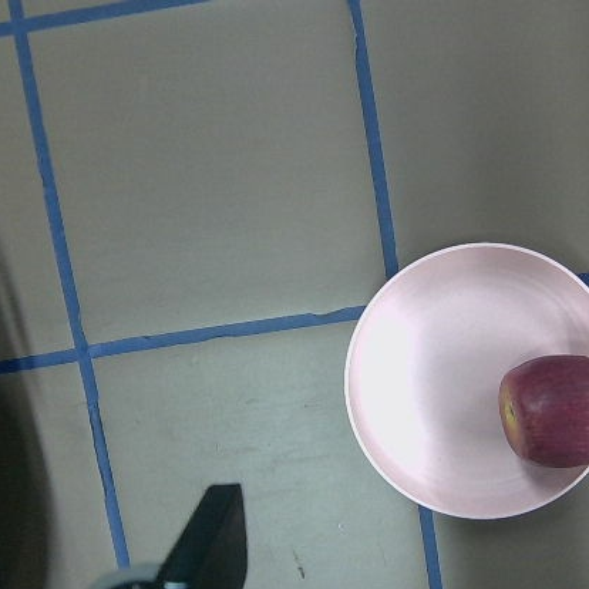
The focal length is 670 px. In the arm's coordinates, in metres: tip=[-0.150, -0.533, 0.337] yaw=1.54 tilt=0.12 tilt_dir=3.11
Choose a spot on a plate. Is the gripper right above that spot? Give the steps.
Plate: pixel (427, 384)
Going straight down, the gripper lands at: (422, 350)
Gap right in the picture ≈ 0.003 m
Gap up in the picture ≈ -0.026 m
Picture right, in the arm's axes = (cos(yaw), sin(yaw)) = (cos(1.54), sin(1.54)) = (0.031, 1.000)
Picture up, in the arm's axes = (-sin(yaw), cos(yaw)) = (-1.000, 0.031)
Move = gap right × picture right + gap up × picture up = 0.003 × (0.031, 1.000) + (-0.026) × (-1.000, 0.031) = (0.026, 0.002) m
Target = tip + move = (-0.150, -0.533) + (0.026, 0.002) = (-0.124, -0.531) m
Distance to move = √(0.026² + 0.002²) = 0.026 m
Lined up (within 0.02 m)? 0.026 ≥ 0.02, so no
